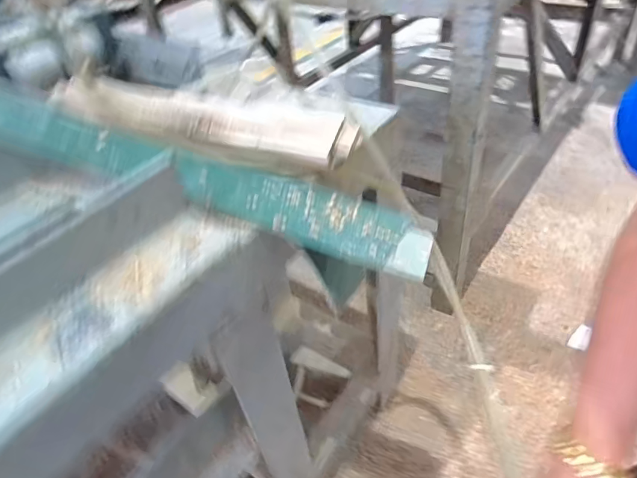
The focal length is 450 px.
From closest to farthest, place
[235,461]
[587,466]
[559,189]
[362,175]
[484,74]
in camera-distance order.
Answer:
1. [587,466]
2. [362,175]
3. [235,461]
4. [484,74]
5. [559,189]

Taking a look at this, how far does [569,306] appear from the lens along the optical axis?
1188 mm

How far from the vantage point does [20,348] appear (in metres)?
0.342

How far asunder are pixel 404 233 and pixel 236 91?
395mm

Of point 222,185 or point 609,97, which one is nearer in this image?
point 222,185

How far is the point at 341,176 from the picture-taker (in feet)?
1.690

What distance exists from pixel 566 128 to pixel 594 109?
159 millimetres

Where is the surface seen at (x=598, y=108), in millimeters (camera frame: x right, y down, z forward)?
(1161, -541, 1860)

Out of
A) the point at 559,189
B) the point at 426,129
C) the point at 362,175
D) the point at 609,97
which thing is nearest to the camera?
the point at 362,175

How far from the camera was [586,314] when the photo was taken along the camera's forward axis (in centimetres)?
115.9

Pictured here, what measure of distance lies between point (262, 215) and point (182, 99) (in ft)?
0.680

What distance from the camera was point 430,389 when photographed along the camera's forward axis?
1.055 metres

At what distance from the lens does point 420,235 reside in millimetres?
450

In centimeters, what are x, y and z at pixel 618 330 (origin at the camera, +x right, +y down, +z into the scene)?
(22.0, 6.7, 32.9)

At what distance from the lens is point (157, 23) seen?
4.750 feet

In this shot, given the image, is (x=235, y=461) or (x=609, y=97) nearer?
(x=235, y=461)

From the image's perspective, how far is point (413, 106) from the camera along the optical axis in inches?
79.43

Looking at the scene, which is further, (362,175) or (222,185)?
(362,175)

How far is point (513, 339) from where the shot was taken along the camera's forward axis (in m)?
1.131

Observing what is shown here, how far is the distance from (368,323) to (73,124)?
745mm

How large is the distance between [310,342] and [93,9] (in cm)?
86.3

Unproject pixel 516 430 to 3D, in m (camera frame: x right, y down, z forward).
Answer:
(0.427, 0.412, 0.964)

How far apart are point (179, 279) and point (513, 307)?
1.046m
